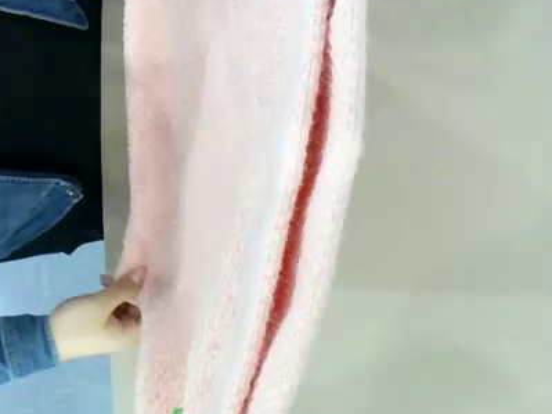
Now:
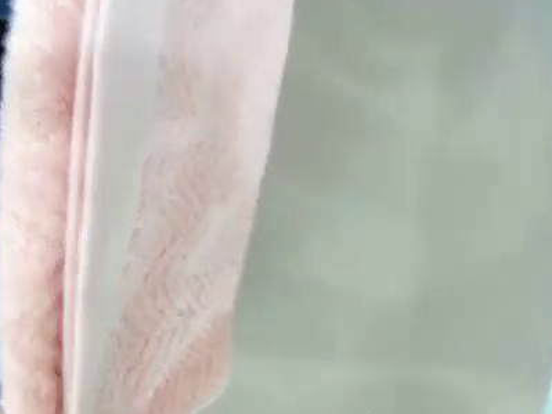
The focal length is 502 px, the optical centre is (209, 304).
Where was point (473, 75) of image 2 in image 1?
[496, 20]
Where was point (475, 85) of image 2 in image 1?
[499, 30]
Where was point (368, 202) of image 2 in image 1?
[393, 165]
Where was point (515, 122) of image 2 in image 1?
[546, 69]
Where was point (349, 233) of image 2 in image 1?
[374, 200]
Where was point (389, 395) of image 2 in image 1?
[428, 373]
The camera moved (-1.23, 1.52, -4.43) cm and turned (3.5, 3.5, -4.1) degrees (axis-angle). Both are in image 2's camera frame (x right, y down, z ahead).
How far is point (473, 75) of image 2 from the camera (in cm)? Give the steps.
Match in image 1: (496, 20)
Lens distortion: too large to triangulate
Depth by eye ≈ 46.0 cm
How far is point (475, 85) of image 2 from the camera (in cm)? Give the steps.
Match in image 1: (499, 30)
Lens distortion: too large to triangulate
Depth by eye ≈ 46.3 cm
